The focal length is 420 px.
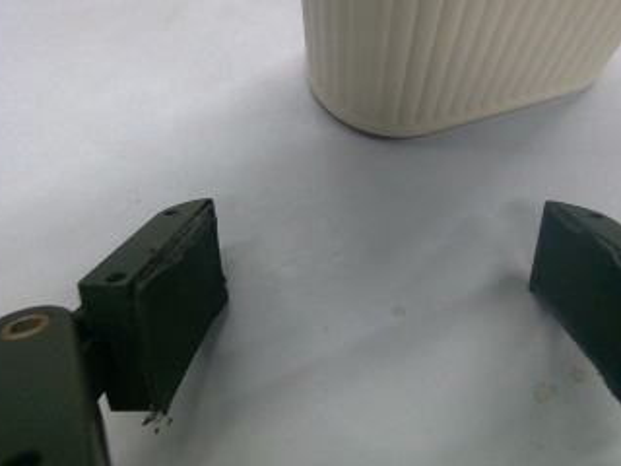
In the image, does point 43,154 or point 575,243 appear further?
point 43,154

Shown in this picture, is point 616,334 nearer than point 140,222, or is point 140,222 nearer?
point 616,334

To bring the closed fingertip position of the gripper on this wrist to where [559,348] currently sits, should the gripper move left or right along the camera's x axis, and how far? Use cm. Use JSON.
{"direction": "right", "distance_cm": 3.9}

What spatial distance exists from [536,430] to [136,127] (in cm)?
13.4

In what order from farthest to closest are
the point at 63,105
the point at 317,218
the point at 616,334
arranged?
the point at 63,105, the point at 317,218, the point at 616,334

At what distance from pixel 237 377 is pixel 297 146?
0.214 feet

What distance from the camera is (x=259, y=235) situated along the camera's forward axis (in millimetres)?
113

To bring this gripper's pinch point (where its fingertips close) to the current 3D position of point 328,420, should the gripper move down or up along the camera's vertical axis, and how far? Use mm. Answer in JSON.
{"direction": "down", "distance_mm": 34}

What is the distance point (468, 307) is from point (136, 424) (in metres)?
0.080

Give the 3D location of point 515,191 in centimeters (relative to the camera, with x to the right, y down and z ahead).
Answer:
(5.8, -1.2, 11.3)

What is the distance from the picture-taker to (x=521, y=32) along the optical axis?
9.8cm

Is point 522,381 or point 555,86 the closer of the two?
point 522,381

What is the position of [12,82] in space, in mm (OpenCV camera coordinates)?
(-94, -48, 142)

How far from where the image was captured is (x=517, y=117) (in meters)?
0.124

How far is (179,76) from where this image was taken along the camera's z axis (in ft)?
0.457

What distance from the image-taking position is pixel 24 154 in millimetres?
130

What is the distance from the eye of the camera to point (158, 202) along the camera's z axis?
0.393ft

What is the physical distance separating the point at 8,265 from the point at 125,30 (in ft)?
0.283

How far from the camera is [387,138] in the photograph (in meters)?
0.124

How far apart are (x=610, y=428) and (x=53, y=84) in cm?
18.1

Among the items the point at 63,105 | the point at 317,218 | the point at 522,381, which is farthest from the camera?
the point at 63,105

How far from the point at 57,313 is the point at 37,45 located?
0.121 metres

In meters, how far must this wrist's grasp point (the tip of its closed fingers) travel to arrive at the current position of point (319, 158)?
0.036

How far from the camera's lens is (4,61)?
146 millimetres

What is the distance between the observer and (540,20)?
0.096 metres

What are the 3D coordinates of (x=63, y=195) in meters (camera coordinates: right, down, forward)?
(-0.068, -0.010, 0.123)

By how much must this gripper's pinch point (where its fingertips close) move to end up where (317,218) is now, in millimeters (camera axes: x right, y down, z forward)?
(-19, -11, 2)
